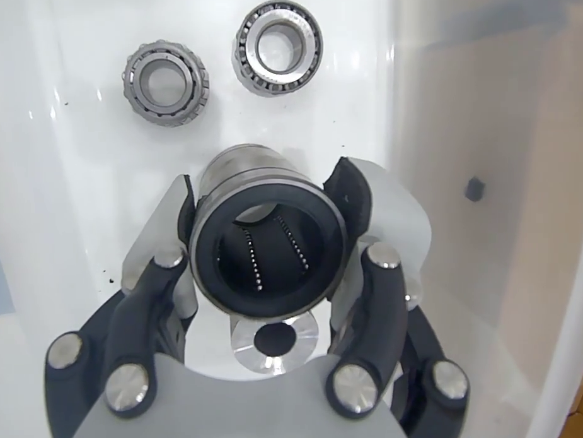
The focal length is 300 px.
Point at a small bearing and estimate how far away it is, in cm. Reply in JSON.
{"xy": [172, 98], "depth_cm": 14.0}
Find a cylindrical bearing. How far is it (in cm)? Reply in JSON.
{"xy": [283, 22], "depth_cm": 12.8}
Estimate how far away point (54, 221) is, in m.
0.154
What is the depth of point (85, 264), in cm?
16.2
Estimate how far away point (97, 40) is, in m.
0.135
